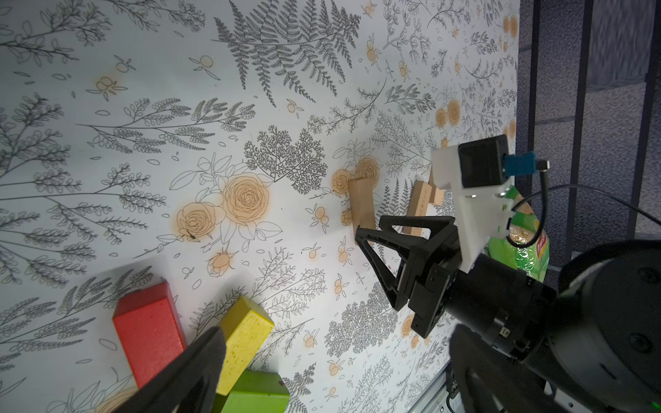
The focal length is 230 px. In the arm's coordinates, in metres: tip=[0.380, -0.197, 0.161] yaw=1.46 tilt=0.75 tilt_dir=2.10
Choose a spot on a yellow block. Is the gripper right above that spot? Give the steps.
Yellow block: at (246, 323)
Going straight down, the gripper lands at: (239, 258)
Offset right in the picture ≈ -0.002 m
Offset up in the picture ≈ -0.043 m
Picture right, in the arm's axes = (cos(yaw), sin(yaw)) = (cos(1.46), sin(1.46)) = (0.111, 0.994)
Picture up, in the arm's axes = (-sin(yaw), cos(yaw)) = (-0.994, 0.111)
Move = offset right * picture right + offset up * picture up = -0.002 * (0.111, 0.994) + (-0.043) * (-0.994, 0.111) = (0.043, -0.007) m
Target = tip + move = (0.380, -0.197) + (0.043, -0.007) = (0.423, -0.204) m
Distance to move = sqrt(0.043^2 + (-0.007)^2) = 0.044 m
Lined up (within 0.02 m)? 0.044 >= 0.02, so no
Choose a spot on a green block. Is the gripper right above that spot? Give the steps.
Green block: at (260, 393)
Going straight down, the gripper lands at: (239, 258)
Offset right in the picture ≈ 0.010 m
Offset up in the picture ≈ -0.107 m
Picture right, in the arm's axes = (cos(yaw), sin(yaw)) = (cos(1.46), sin(1.46)) = (0.111, 0.994)
Picture up, in the arm's axes = (-sin(yaw), cos(yaw)) = (-0.994, 0.111)
Move = offset right * picture right + offset up * picture up = 0.010 * (0.111, 0.994) + (-0.107) * (-0.994, 0.111) = (0.107, -0.002) m
Target = tip + move = (0.380, -0.197) + (0.107, -0.002) = (0.487, -0.199) m
Distance to move = sqrt(0.107^2 + (-0.002)^2) = 0.107 m
Lined up (within 0.02 m)? 0.107 >= 0.02, so no
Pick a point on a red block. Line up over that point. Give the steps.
Red block: at (145, 319)
Going straight down, the gripper lands at: (239, 258)
Offset right in the picture ≈ -0.064 m
Offset up in the picture ≈ -0.020 m
Picture right, in the arm's axes = (cos(yaw), sin(yaw)) = (cos(1.46), sin(1.46)) = (0.111, 0.994)
Picture up, in the arm's axes = (-sin(yaw), cos(yaw)) = (-0.994, 0.111)
Move = offset right * picture right + offset up * picture up = -0.064 * (0.111, 0.994) + (-0.020) * (-0.994, 0.111) = (0.013, -0.066) m
Target = tip + move = (0.380, -0.197) + (0.013, -0.066) = (0.393, -0.263) m
Distance to move = sqrt(0.013^2 + (-0.066)^2) = 0.067 m
Lined up before the move (within 0.02 m)? 0.067 >= 0.02, so no
